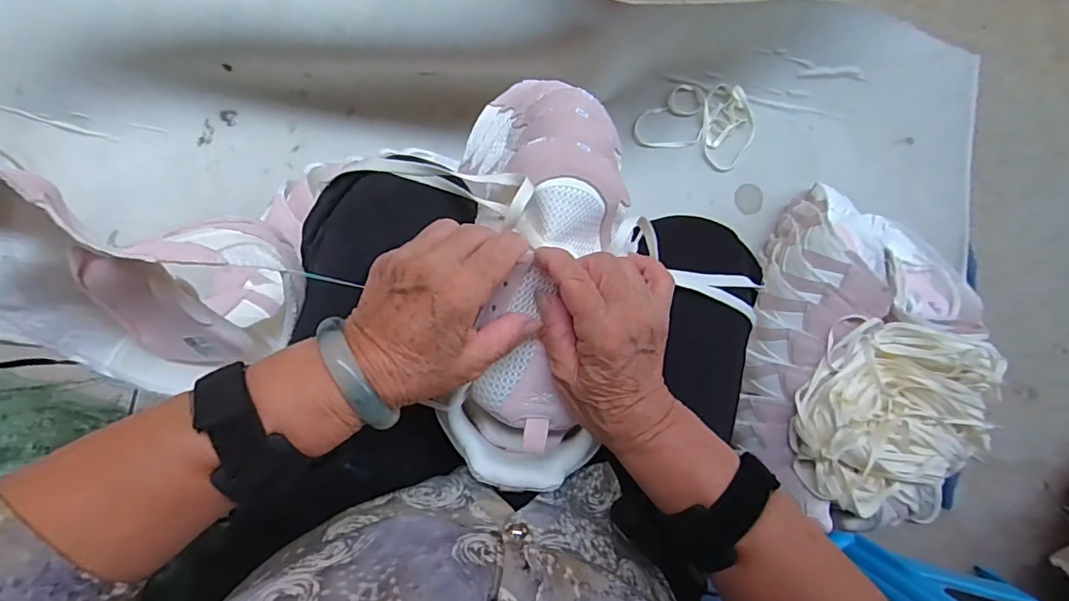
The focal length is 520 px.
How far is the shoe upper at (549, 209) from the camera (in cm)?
35.5
